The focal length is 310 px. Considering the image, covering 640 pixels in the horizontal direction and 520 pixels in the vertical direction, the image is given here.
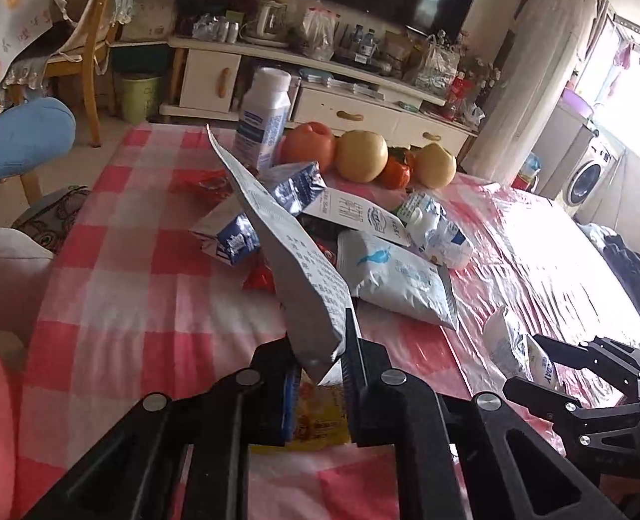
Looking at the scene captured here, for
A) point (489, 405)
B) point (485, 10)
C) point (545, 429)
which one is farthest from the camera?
point (485, 10)

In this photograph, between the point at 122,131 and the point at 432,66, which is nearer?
the point at 122,131

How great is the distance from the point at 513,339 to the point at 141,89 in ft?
5.189

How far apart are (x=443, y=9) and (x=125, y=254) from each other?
6.459 feet

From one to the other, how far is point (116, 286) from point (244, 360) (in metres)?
0.127

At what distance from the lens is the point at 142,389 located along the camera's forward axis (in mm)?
174

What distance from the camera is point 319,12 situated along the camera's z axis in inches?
40.83

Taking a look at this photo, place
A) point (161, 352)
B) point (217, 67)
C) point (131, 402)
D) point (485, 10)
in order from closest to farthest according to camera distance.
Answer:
1. point (131, 402)
2. point (161, 352)
3. point (217, 67)
4. point (485, 10)

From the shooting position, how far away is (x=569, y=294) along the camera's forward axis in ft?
1.439

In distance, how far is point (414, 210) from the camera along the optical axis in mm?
395

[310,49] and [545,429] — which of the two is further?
[310,49]

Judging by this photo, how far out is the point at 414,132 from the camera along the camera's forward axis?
5.220 feet

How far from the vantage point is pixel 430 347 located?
27.6 centimetres

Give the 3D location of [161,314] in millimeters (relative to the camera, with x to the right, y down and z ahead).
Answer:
(-125, 44, 219)

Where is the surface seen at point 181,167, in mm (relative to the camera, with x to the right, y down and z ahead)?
(-180, -117, 356)

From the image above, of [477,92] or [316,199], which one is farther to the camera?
[477,92]

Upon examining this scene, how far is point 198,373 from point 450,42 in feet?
6.502

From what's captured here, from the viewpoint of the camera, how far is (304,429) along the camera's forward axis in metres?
0.171

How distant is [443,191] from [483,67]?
1.617 m

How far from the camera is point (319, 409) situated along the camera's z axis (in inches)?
6.94

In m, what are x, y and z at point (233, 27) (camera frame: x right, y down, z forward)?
(-0.377, -0.978, 0.993)

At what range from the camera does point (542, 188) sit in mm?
2012

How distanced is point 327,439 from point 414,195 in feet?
1.126
